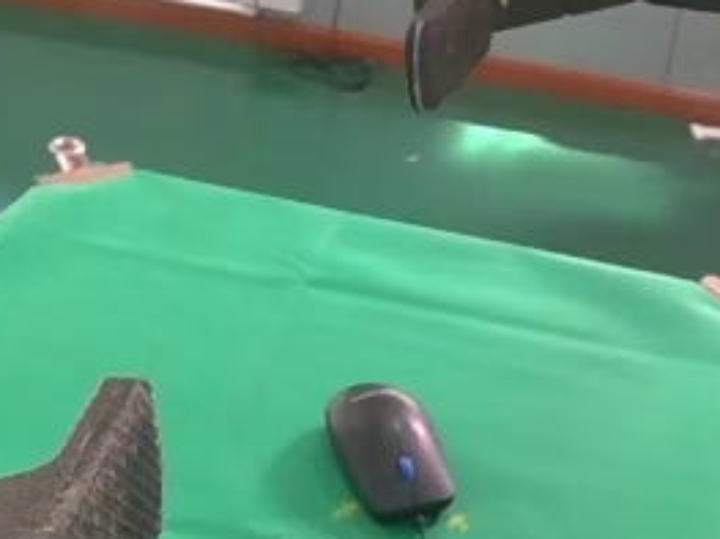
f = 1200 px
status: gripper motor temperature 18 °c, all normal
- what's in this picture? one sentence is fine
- a dark computer mouse with a blue scroll wheel sits on a green-covered table, with dark gripper fingers poking in at the edges.
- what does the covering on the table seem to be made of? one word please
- fabric
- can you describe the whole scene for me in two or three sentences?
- a table with a green covering held on by clips has a dark computer mouse resting on it. dark textured gripper fingers reach in from the lower left and the top. behind the table there's a shiny green floor with a reddish-brown strip along the base of a grey wall.
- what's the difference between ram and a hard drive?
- ram holds data temporarily while the computer is running, while a hard drive keeps it even when the power is off.
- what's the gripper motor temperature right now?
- 18 °c
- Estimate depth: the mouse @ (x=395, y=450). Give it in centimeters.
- approximately 69.3 cm
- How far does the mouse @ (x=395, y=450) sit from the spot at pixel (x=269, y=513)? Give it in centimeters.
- approximately 8.1 cm
